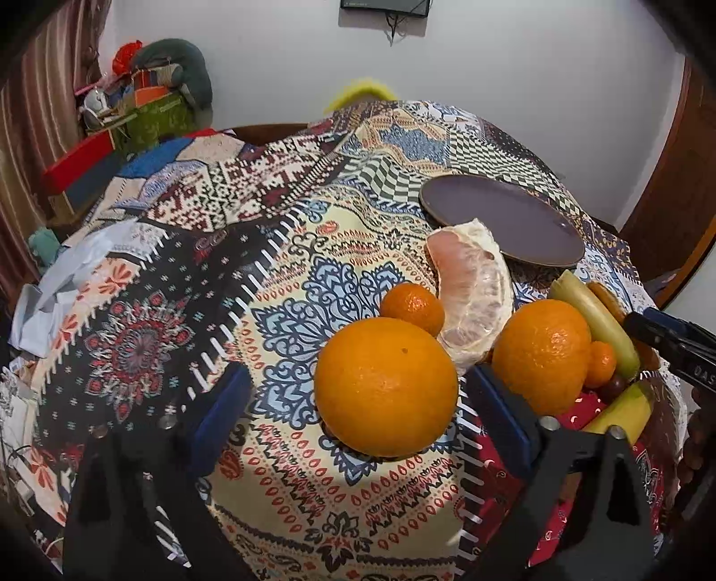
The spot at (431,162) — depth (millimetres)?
Roughly 379 mm
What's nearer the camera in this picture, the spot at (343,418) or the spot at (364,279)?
The spot at (343,418)
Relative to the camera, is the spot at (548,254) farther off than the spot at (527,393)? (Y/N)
Y
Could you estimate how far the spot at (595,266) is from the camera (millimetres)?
Roughly 231 mm
